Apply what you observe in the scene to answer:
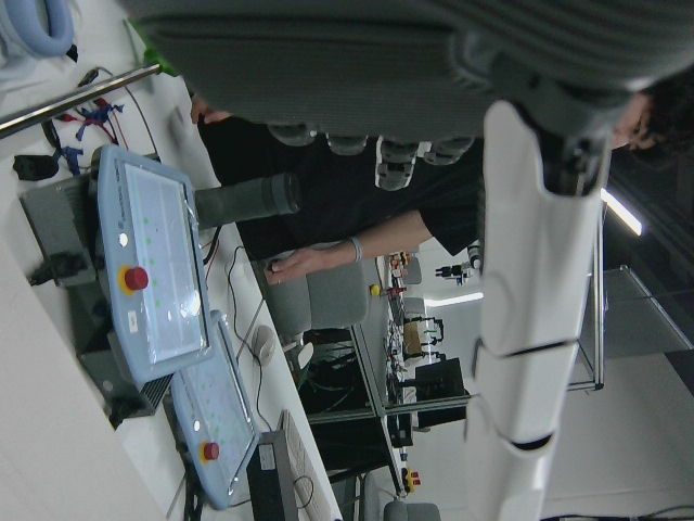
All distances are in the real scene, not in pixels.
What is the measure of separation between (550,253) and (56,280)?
0.628 m

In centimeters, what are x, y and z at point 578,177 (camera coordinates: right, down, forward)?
(4.1, -1.4, 8.9)

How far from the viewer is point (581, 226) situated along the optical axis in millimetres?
98

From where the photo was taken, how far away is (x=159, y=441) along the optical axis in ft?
2.491

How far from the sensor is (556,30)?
62 millimetres

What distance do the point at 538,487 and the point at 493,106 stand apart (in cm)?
13.7

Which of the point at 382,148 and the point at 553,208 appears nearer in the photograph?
the point at 553,208

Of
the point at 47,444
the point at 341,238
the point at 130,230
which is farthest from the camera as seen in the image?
the point at 341,238

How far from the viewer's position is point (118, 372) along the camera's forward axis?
62.7cm

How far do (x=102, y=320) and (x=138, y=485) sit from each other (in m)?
0.213

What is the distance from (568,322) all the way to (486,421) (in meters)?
0.053

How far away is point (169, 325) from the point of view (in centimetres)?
67.8

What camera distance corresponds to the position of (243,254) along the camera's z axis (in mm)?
1203

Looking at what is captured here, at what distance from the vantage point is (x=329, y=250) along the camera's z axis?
120.2 cm

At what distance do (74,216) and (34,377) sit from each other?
0.630ft

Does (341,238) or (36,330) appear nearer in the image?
(36,330)

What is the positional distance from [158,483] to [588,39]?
0.826 metres

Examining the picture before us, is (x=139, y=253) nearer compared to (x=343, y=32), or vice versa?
(x=343, y=32)

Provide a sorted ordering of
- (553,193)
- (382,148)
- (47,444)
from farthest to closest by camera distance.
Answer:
(47,444)
(382,148)
(553,193)

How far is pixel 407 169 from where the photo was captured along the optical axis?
0.204 m

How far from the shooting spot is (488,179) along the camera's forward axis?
10.1 centimetres

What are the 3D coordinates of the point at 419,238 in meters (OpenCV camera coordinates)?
(0.172, -0.049, 1.225)

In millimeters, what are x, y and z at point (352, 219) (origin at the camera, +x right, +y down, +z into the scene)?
(10, -90, 1170)
